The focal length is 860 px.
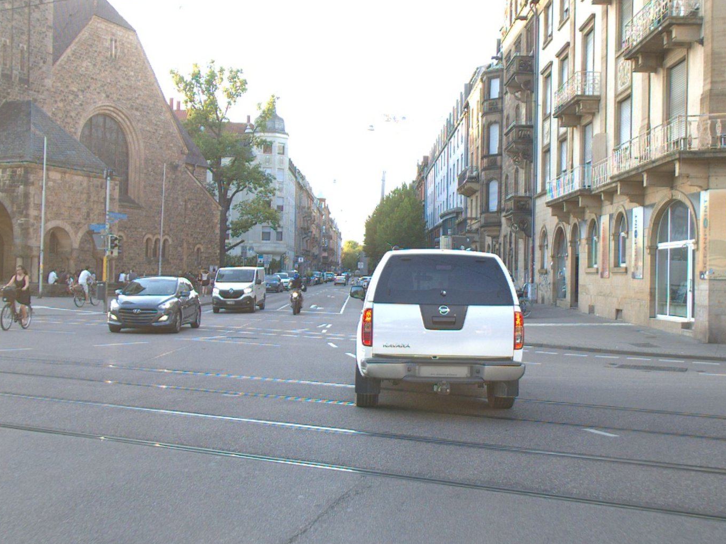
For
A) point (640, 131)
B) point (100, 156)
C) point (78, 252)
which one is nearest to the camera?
point (640, 131)

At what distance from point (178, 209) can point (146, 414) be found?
61088mm

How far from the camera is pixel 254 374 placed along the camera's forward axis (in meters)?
13.5

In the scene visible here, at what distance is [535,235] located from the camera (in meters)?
44.5

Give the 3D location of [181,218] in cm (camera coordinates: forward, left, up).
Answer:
(6946, 1456, 411)

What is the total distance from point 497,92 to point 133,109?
26.8m

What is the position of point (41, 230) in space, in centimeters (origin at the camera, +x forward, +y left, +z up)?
(4661, 1723, 216)

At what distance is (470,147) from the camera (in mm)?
69768

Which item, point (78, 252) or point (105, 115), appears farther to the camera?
point (105, 115)

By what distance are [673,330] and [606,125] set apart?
10.0m

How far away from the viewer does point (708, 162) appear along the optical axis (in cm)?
2186

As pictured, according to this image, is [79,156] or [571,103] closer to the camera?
[571,103]

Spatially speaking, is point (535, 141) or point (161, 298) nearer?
point (161, 298)

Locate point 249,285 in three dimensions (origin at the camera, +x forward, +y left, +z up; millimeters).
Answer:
(38540, 5036, -594)

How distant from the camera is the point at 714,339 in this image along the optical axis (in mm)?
21785

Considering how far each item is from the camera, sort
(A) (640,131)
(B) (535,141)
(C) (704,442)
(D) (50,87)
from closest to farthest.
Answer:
(C) (704,442)
(A) (640,131)
(B) (535,141)
(D) (50,87)

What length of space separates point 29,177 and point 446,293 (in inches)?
1641

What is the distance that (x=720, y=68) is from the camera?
2175 cm

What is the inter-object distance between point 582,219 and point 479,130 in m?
31.2

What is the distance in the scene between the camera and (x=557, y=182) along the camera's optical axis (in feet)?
116

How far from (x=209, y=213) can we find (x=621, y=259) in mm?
50042

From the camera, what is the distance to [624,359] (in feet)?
63.0

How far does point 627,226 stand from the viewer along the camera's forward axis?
28722 mm
